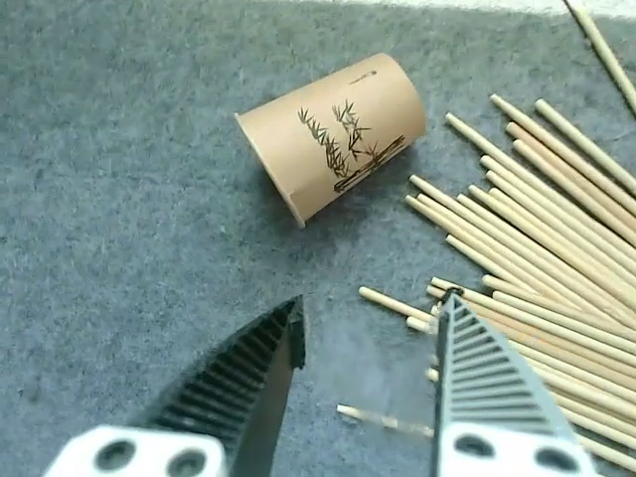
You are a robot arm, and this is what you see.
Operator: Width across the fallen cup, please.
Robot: 57 mm
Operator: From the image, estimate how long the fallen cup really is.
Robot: 91 mm
